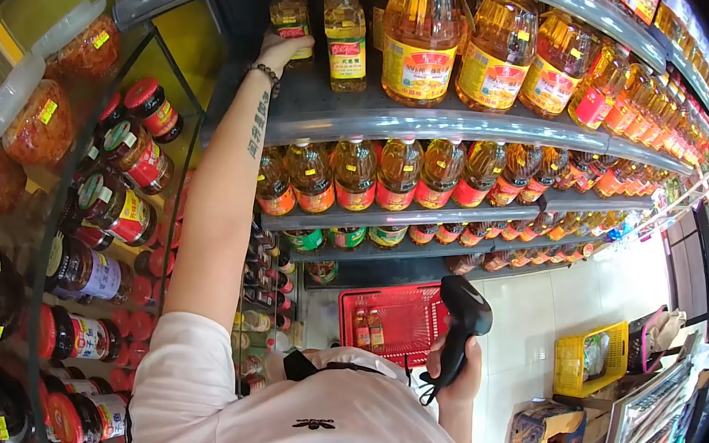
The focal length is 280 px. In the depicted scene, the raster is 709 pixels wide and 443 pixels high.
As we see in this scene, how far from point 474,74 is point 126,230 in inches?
22.19

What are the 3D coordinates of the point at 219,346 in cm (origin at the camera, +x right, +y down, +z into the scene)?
(-12.3, 11.8, 22.1)

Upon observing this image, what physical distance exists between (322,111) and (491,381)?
188.0 centimetres

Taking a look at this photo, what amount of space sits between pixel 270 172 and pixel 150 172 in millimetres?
327

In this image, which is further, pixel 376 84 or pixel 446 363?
pixel 376 84

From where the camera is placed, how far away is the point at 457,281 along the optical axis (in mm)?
377

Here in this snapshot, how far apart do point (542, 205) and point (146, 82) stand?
3.542ft

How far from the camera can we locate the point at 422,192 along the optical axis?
29.70 inches

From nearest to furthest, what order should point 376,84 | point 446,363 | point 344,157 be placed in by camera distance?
point 446,363 < point 376,84 < point 344,157

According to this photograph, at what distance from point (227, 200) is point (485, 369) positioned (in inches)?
73.02

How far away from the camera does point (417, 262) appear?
1.662m

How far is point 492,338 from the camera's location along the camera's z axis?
1556 millimetres

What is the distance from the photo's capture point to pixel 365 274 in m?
1.699

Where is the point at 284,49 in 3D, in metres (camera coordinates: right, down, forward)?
(-0.108, -0.287, 0.393)

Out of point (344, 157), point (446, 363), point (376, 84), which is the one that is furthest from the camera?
point (344, 157)

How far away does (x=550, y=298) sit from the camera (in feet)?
5.422

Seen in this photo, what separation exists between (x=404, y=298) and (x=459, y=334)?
3.362ft

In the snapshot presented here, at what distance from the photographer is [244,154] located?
0.316 m

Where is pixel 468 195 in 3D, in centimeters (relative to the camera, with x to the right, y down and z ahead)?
(32.7, -7.3, 75.4)

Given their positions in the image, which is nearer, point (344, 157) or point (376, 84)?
point (376, 84)

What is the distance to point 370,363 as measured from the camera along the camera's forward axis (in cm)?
55.1

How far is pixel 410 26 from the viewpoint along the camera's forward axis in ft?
0.980
